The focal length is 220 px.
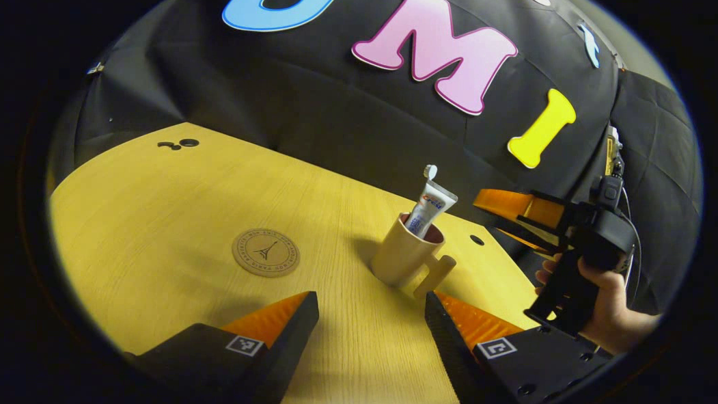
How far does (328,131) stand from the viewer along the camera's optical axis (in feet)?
1.594

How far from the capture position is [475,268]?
0.411 metres

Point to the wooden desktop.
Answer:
(177, 221)

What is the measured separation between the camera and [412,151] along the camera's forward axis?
520 millimetres

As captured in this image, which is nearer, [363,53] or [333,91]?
[363,53]

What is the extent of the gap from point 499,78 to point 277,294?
0.664 metres

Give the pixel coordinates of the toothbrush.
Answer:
(429, 171)

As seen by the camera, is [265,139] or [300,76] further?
[265,139]

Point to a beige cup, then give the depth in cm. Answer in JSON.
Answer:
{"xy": [406, 260], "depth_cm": 26.7}

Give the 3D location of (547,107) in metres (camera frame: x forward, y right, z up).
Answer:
(0.409, 0.555, 0.323)

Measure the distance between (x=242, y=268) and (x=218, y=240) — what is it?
5.6 cm

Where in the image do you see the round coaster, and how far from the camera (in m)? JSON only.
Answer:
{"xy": [266, 253], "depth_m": 0.257}

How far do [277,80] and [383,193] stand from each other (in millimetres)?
427

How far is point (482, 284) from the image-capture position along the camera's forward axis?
366mm

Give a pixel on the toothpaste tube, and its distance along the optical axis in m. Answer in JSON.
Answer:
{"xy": [432, 204], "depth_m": 0.242}

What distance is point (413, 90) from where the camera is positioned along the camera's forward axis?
16.42 inches

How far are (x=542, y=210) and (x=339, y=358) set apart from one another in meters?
0.236

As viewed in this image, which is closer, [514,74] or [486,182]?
[514,74]

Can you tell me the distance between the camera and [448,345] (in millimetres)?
84

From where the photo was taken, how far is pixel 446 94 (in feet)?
1.370

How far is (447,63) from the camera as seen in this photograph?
0.368 meters

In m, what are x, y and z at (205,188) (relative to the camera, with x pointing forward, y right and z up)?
(0.303, -0.260, 0.025)
